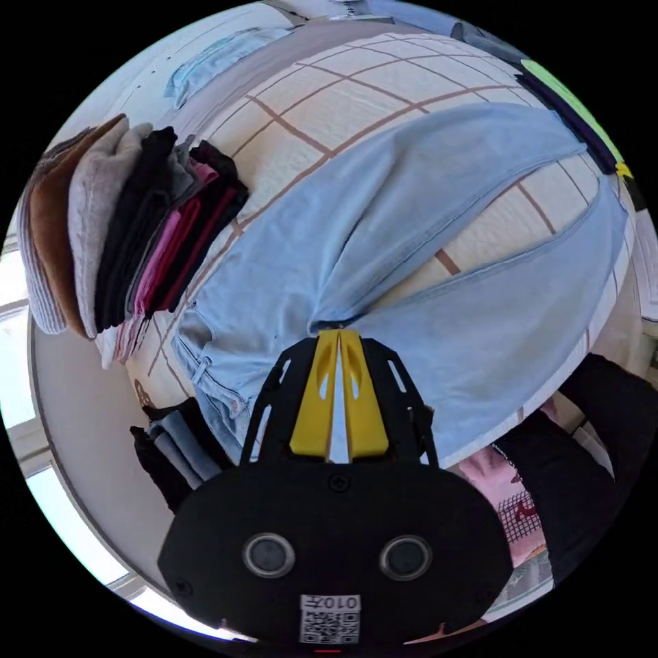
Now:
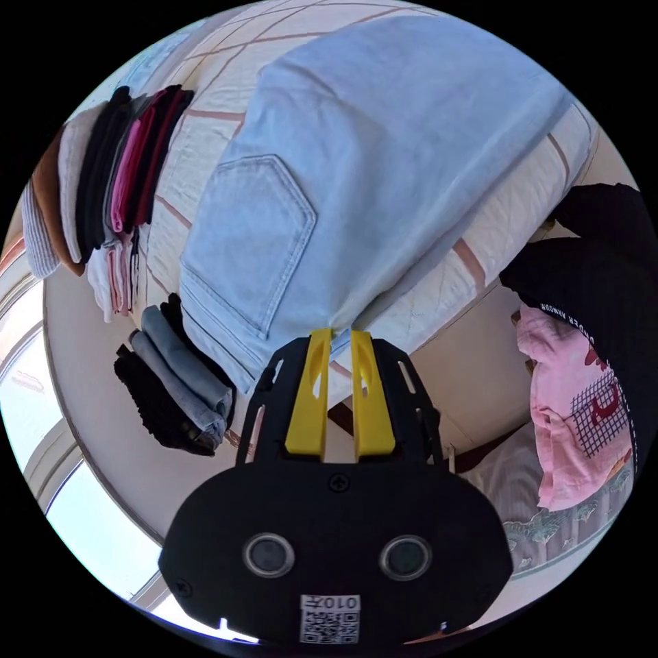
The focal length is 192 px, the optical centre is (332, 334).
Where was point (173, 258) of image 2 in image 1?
hidden
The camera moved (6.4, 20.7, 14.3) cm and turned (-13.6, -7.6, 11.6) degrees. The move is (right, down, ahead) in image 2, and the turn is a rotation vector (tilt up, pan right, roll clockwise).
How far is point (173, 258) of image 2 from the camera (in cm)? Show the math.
Same point in image 1: hidden, so can't triangulate
Depth by eye ≈ 32.0 cm
